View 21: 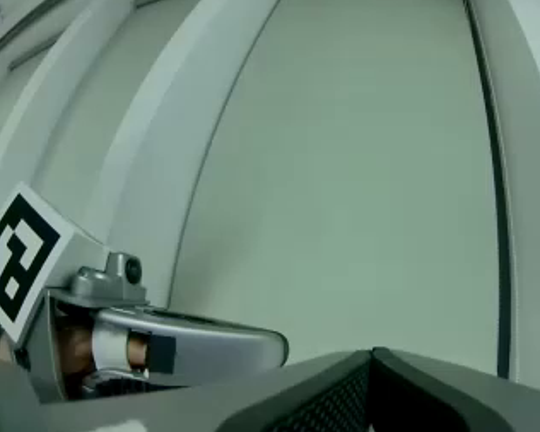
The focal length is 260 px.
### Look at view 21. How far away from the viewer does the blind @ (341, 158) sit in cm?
It's roughly 59.1 cm from the lens.

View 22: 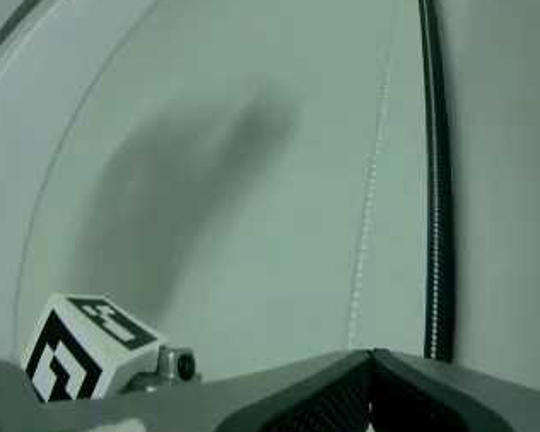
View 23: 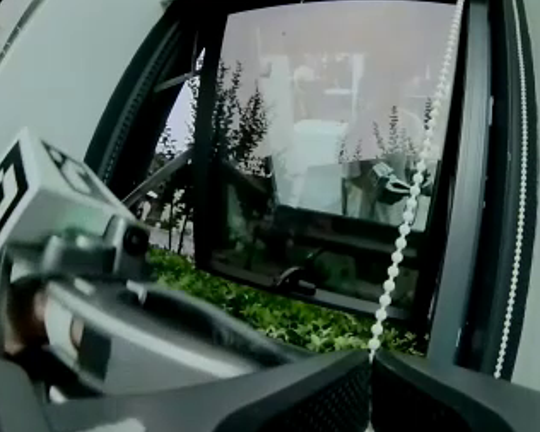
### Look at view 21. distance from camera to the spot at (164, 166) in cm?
About 61.3 cm from the camera.

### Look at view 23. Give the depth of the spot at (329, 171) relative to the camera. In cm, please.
That's 64.7 cm.

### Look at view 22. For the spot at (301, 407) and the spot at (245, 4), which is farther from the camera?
The spot at (245, 4) is farther.

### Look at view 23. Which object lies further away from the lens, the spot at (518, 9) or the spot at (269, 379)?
The spot at (518, 9).

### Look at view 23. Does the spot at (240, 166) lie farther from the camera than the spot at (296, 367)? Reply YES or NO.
YES

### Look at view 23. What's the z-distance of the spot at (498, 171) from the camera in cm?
Looks like 19.7 cm.

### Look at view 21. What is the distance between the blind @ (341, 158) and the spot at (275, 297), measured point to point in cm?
Around 35.1 cm.

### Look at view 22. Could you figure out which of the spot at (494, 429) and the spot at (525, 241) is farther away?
The spot at (525, 241) is more distant.

